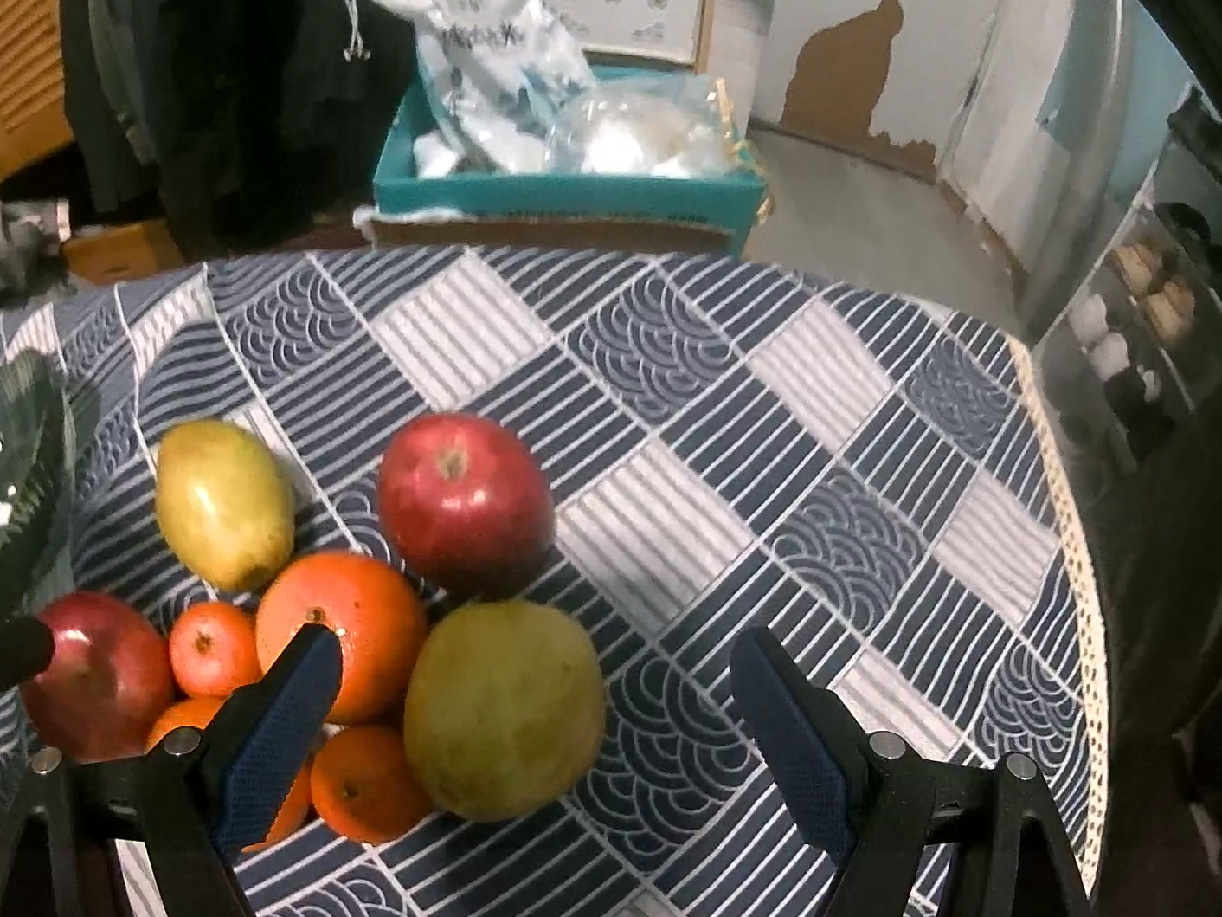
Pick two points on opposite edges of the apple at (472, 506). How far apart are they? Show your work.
True size ≈ 6.7 cm
Opposite edges: (378, 506), (553, 506)
Size in the image = 553 − 378 = 175 px
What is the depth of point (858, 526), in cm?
23.6
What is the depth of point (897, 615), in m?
0.212
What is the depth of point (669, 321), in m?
0.277
